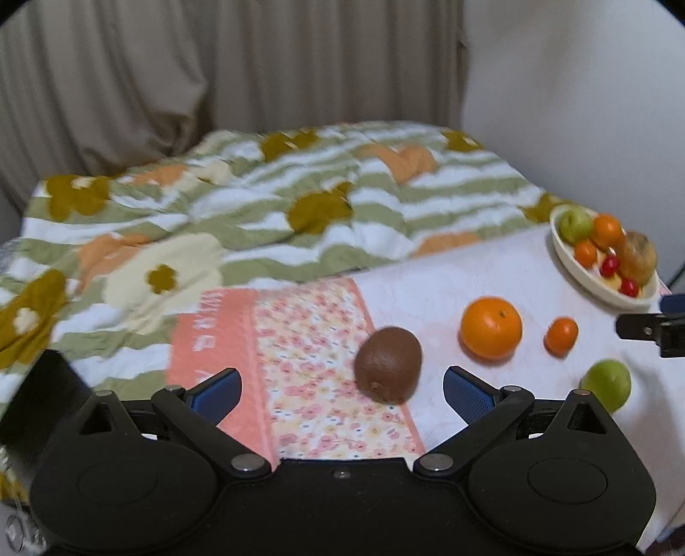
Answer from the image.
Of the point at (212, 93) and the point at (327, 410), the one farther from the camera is the point at (212, 93).
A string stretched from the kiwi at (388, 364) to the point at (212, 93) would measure one thousand two hundred forty-two millimetres.
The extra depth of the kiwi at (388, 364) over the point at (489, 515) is one hundred ninety-one millimetres.
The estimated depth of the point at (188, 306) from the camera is five hundred fifty-nine millimetres.
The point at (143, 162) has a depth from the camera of nine hundred ninety-six millimetres.
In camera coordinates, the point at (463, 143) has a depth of one thousand fifteen millimetres.
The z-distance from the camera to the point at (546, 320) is two hundred ninety-five millimetres.
